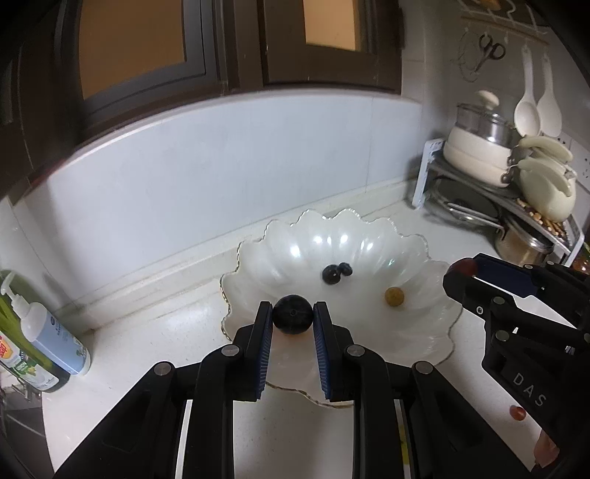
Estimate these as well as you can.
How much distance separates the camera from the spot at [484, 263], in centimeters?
11.6 centimeters

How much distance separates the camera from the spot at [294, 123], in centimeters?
27.9 centimeters

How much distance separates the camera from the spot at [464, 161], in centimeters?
31.7 centimeters

